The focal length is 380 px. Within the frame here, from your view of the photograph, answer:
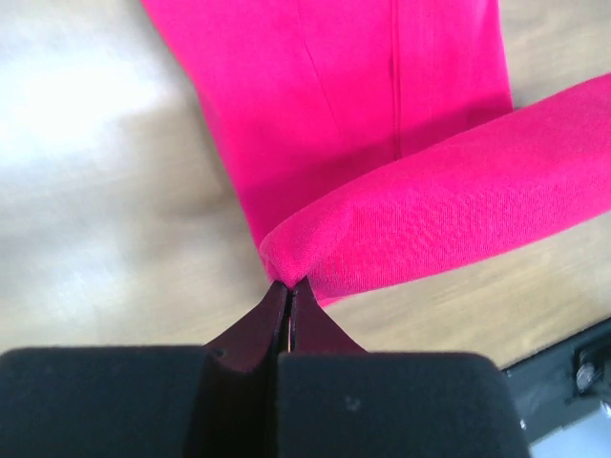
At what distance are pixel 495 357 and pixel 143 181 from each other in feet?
1.212

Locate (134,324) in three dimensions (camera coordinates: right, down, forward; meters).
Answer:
(-0.113, 0.059, 0.242)

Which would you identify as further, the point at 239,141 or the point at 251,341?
the point at 239,141

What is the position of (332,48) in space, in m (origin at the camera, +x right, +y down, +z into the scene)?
(0.015, -0.115, 0.231)

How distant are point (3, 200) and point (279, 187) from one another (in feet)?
0.499

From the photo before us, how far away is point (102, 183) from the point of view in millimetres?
213

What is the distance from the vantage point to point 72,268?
220mm

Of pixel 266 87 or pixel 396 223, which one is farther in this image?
pixel 266 87

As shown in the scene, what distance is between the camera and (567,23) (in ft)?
0.977

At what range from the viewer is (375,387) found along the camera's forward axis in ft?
0.101

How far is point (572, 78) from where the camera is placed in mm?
316

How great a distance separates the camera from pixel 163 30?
0.195 metres

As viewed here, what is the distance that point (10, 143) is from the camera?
0.634 ft

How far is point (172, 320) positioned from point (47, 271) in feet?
0.258

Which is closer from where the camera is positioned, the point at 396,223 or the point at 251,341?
the point at 251,341

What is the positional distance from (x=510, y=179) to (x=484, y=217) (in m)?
0.021

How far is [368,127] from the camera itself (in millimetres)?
254

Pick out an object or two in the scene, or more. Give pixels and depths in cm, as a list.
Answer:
- cloth [410,211]: 16.0 cm
